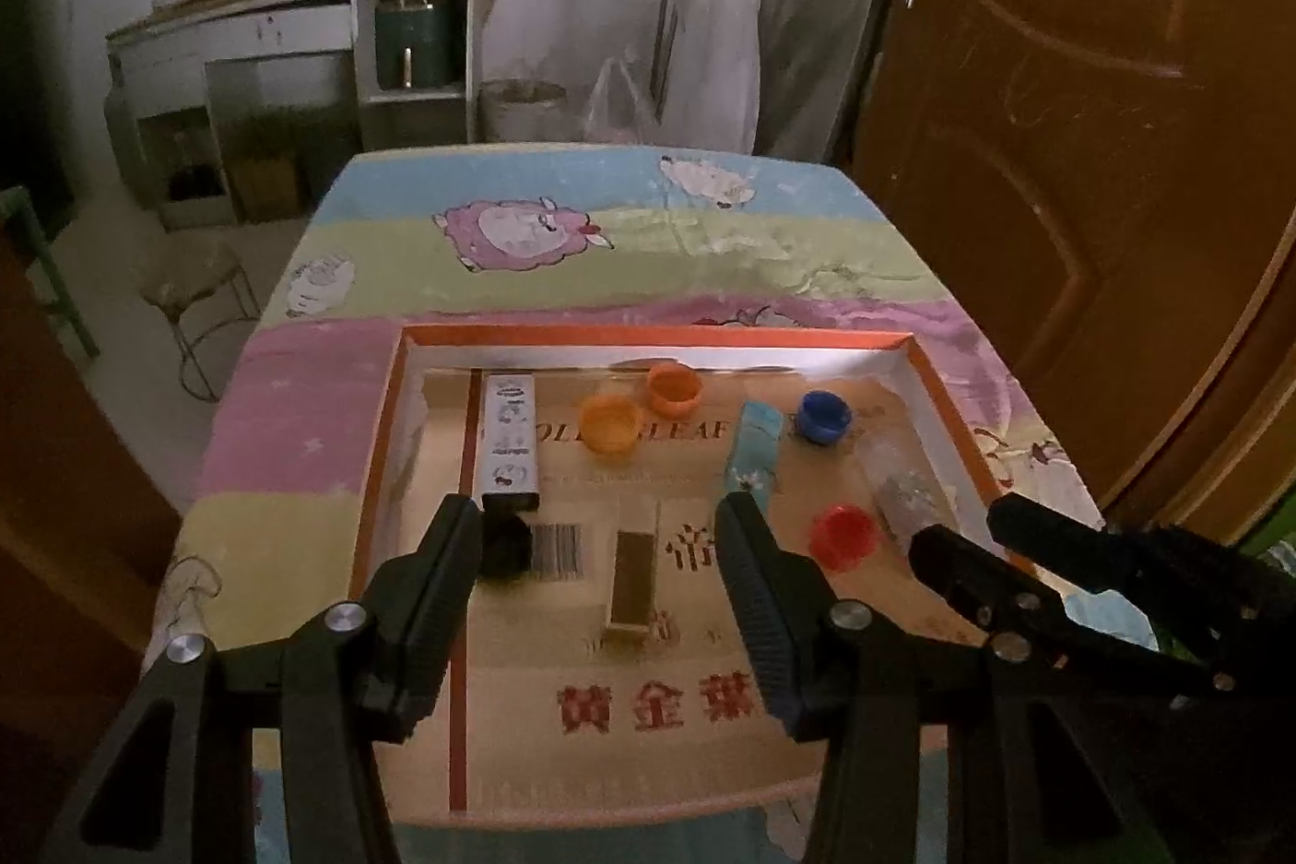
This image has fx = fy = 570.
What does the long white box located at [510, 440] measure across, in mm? approximately 27 mm
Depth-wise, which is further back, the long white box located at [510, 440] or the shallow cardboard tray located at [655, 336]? the shallow cardboard tray
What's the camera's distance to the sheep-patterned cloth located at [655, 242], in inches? approximately 16.5 in
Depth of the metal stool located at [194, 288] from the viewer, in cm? approximately 93.1 cm
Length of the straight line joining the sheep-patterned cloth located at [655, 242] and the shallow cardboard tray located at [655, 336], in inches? approximately 5.6 in
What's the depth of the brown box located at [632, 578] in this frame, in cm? approximately 20.5 cm
